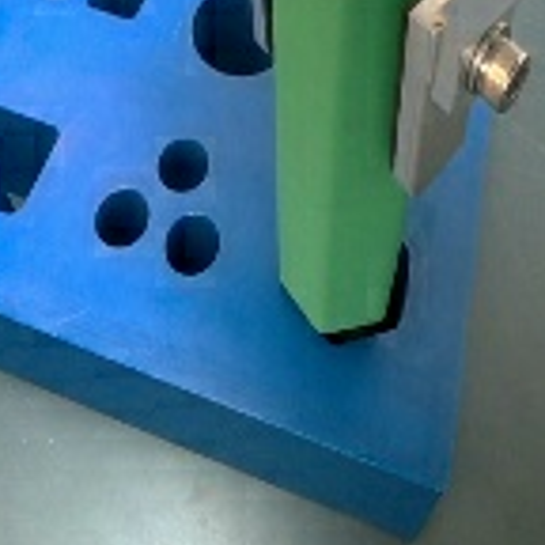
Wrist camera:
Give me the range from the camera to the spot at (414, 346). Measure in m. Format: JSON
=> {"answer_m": 0.193}
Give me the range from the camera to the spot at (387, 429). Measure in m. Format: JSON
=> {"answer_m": 0.183}
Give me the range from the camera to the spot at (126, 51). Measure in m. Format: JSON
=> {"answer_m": 0.244}
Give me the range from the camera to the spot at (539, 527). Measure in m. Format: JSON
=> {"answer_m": 0.219}
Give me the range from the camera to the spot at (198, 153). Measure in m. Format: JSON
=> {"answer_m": 0.228}
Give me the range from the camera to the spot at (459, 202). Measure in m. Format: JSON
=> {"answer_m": 0.215}
